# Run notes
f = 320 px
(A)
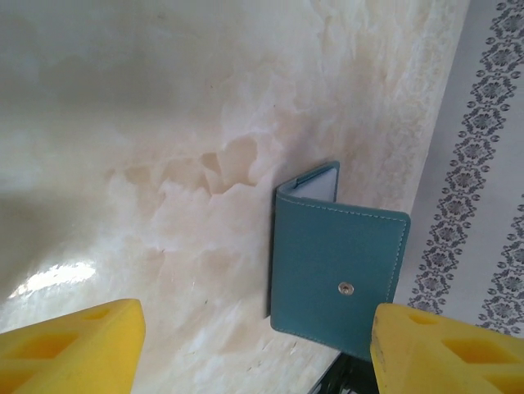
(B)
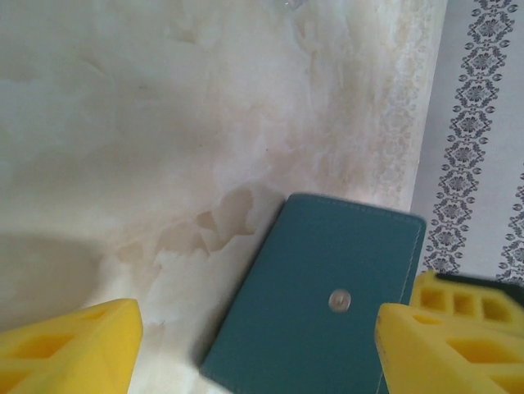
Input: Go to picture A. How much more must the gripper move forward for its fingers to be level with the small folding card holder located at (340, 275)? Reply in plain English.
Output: 8.2 centimetres more.
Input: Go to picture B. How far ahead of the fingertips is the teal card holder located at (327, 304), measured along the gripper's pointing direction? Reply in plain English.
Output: 3.7 centimetres more.
